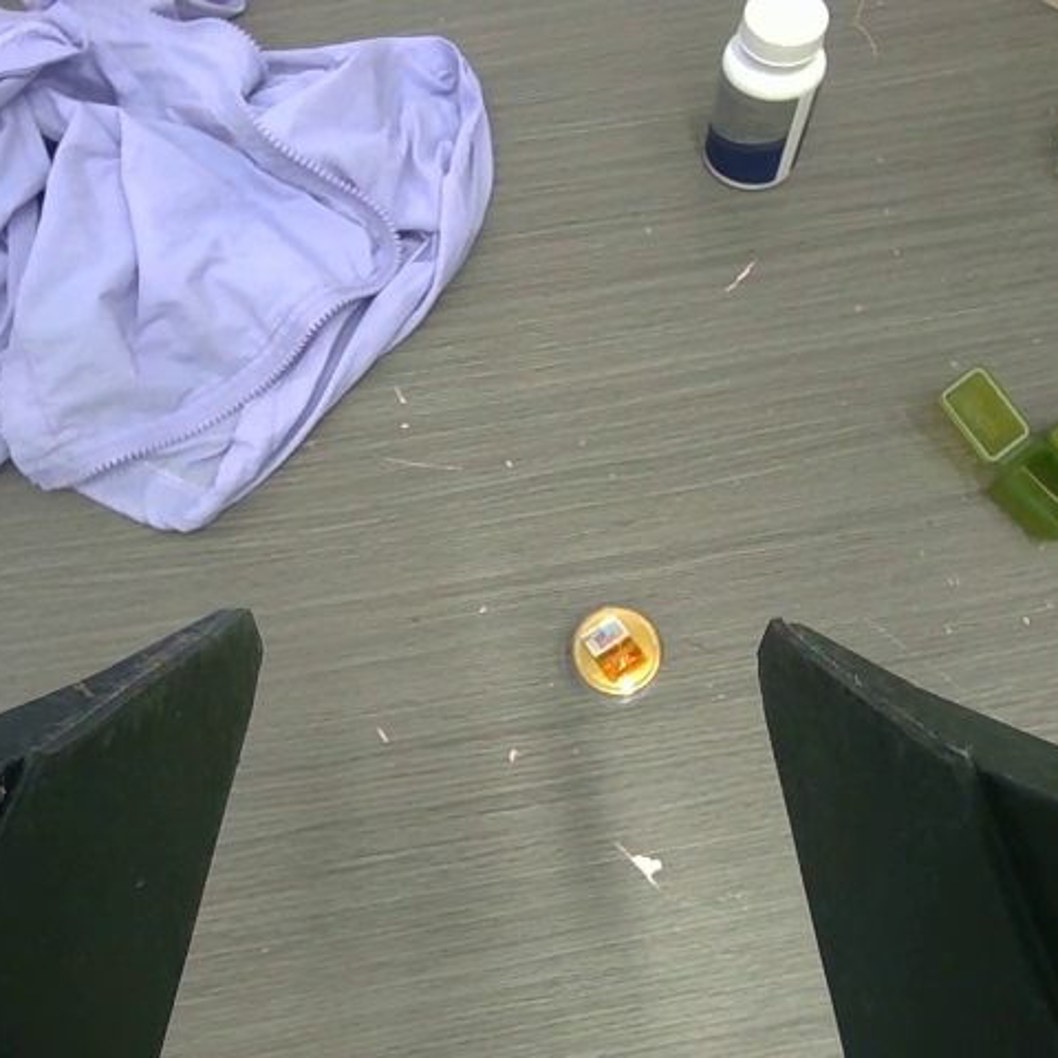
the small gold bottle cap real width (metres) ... 0.036
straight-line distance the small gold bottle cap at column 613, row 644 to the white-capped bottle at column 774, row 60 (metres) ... 0.280
